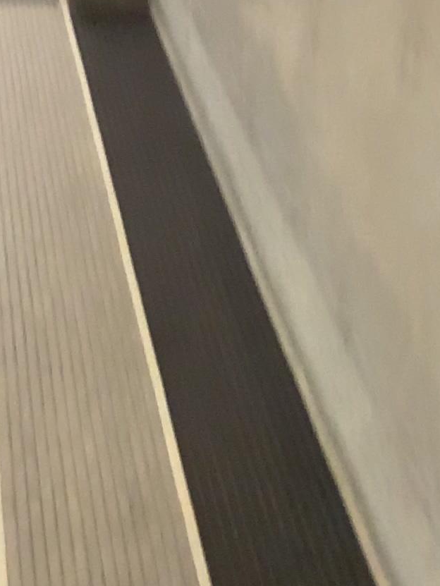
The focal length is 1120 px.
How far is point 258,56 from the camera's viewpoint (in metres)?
2.33

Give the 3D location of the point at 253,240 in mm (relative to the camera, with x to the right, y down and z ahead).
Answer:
(73, -116, 2477)

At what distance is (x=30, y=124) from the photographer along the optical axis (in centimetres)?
298

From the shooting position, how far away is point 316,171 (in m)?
2.00

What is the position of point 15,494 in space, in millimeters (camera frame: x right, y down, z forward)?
(-338, 333, 1912)

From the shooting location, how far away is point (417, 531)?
166 centimetres

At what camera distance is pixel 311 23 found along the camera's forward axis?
198 centimetres

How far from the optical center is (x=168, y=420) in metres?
2.09

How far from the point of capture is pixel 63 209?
8.68 feet

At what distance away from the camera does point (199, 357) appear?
224 cm

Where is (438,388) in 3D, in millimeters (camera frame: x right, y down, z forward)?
(300, 132, 1537)

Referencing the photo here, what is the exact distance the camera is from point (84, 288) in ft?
7.86
